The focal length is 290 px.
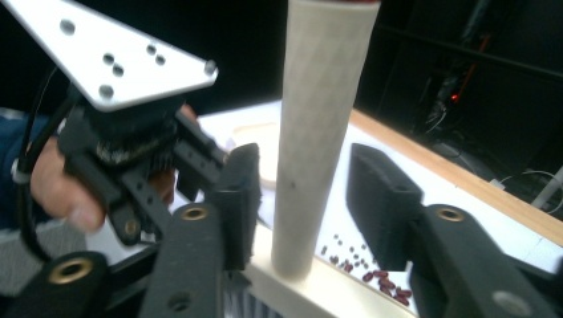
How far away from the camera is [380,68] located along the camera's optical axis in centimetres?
141.8

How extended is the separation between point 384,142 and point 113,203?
521 millimetres

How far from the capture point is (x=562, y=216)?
140.6 cm

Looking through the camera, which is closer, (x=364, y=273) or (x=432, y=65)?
(x=364, y=273)

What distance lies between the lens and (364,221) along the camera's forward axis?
8.8cm

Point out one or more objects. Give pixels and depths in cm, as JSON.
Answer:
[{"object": "upright handle", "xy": [312, 133], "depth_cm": 8.0}]

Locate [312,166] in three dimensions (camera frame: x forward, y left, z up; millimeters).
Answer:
(87, -10, -2)

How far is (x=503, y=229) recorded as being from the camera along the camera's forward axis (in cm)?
38.7

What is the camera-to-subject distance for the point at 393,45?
53.91 inches

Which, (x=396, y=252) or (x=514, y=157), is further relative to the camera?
(x=514, y=157)

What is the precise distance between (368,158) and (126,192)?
0.427ft

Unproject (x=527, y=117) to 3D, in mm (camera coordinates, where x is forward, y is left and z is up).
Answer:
(1433, -1235, 208)

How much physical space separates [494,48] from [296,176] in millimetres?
1874

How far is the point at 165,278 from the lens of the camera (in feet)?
0.164

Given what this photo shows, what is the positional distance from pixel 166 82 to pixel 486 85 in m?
1.939

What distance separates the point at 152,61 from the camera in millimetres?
147

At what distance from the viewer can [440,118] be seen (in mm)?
1805

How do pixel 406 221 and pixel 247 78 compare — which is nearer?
pixel 406 221
